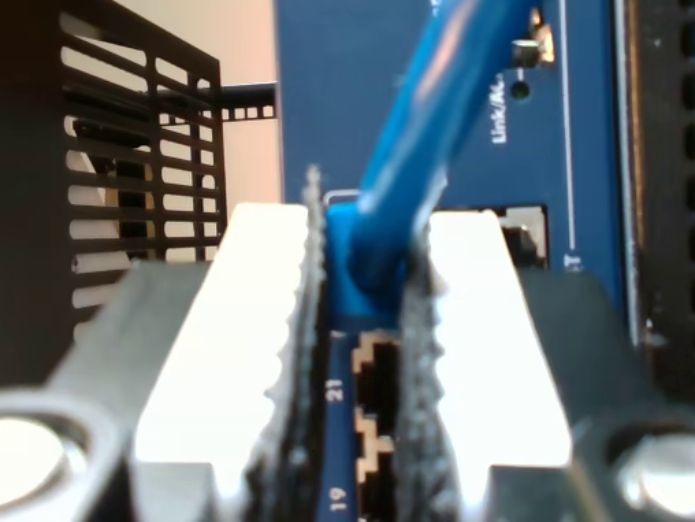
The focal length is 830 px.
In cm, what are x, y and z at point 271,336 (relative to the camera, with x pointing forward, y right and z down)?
(8.2, -0.7, 0.7)

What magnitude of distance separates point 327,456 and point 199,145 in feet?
1.453

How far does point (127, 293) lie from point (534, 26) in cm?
6.2

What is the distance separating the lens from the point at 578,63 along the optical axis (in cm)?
10.8

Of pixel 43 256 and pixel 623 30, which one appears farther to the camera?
pixel 43 256

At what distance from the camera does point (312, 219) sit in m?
0.106

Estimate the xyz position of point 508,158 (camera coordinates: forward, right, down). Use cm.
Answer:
(11.1, 2.2, -1.4)

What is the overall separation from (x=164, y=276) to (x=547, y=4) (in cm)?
6.0

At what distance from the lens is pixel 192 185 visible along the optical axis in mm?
526

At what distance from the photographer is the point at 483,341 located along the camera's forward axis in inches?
3.15

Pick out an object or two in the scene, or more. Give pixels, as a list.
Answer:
- cable (467, 59)

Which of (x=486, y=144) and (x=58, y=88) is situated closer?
(x=486, y=144)

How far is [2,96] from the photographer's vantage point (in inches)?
12.96

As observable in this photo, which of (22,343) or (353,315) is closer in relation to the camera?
(353,315)

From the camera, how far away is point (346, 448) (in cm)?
11.9

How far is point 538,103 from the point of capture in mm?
109

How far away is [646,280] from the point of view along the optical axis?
0.318ft

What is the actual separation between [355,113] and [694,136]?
0.044 m
